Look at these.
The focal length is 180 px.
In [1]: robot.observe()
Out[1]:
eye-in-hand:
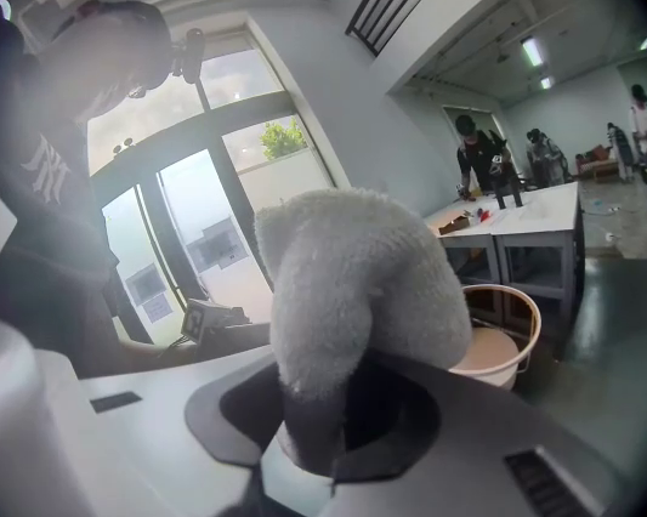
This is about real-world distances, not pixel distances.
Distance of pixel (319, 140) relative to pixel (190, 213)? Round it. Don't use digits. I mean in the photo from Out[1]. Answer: One hundred fifty-one centimetres.
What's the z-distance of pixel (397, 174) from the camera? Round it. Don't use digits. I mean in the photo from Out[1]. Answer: One hundred eighty-four centimetres.
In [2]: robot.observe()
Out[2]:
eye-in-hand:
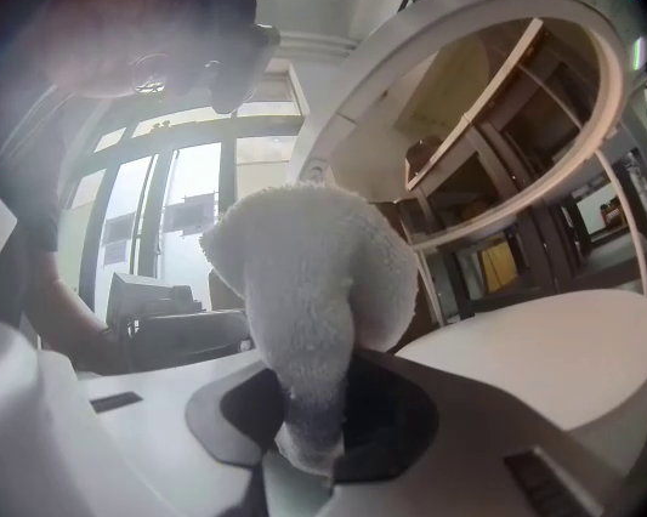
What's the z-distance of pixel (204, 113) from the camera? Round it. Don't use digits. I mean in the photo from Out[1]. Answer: One hundred forty-two centimetres.
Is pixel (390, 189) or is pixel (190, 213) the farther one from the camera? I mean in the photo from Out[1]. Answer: Pixel (390, 189).
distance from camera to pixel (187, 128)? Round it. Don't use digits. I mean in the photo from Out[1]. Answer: One hundred thirty-nine centimetres.
